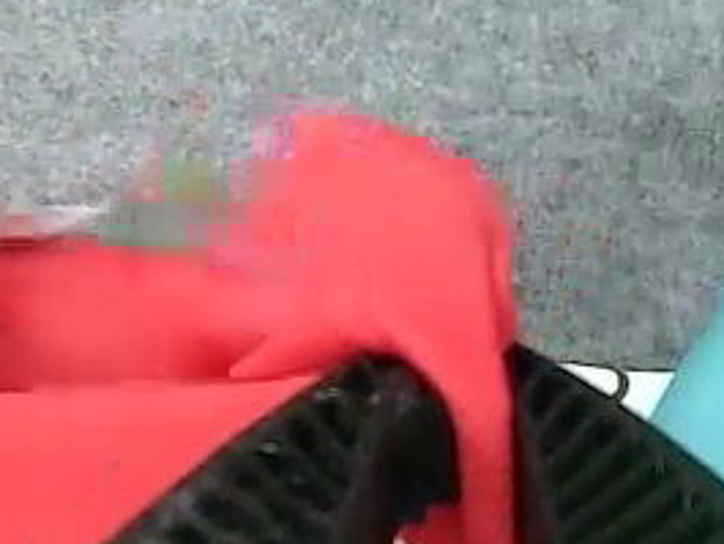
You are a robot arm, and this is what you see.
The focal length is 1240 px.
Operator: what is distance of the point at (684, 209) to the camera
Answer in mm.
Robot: 277
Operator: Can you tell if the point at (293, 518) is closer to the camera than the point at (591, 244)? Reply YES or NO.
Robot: YES.
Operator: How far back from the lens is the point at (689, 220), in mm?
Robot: 276
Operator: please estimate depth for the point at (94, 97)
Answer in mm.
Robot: 293
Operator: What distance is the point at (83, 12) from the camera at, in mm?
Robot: 296
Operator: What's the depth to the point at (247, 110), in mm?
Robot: 289
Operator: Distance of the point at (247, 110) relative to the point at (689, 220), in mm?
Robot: 105
